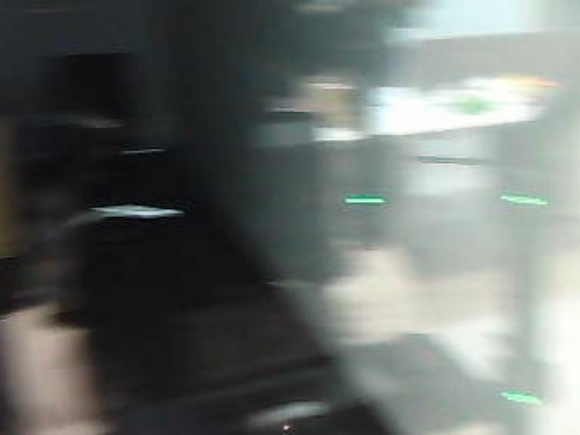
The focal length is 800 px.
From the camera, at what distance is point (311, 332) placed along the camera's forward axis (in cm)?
139.4

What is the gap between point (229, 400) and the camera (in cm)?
119.7

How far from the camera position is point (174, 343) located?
4.415 ft

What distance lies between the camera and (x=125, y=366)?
1.313m

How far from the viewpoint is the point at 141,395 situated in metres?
1.281

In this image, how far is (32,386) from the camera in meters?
1.294

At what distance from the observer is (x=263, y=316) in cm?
140.2

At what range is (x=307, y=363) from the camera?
1344 mm

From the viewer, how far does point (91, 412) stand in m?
1.266
